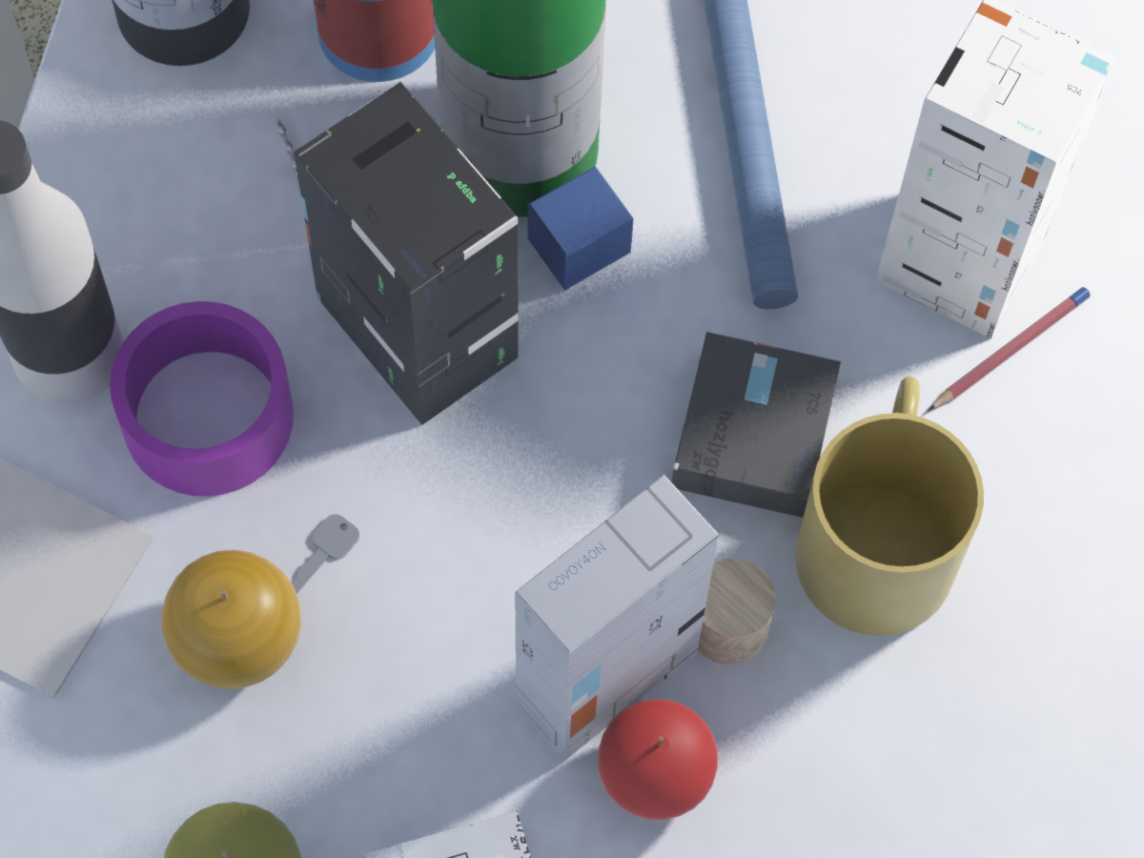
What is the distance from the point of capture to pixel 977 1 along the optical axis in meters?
1.595

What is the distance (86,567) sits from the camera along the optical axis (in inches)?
57.14

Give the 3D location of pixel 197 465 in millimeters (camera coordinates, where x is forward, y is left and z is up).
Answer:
(1431, 192, -19)

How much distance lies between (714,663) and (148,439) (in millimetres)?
314

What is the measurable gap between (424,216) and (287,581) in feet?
0.663

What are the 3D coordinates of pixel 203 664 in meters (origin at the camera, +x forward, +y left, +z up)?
(1.385, 0.183, -0.117)

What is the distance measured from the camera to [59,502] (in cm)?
146.5

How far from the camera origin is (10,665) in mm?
1430

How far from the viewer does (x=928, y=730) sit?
142.8cm

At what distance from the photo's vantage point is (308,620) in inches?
56.91

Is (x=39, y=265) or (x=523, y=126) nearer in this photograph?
(x=39, y=265)

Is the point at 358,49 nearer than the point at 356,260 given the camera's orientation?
No

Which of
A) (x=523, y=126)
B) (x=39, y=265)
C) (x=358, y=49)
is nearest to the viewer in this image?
(x=39, y=265)

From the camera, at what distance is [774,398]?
1.467 meters

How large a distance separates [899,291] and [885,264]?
2.4 cm

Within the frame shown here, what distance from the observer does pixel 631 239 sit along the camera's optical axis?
4.967ft

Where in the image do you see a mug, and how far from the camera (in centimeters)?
(888, 518), 146.8 centimeters
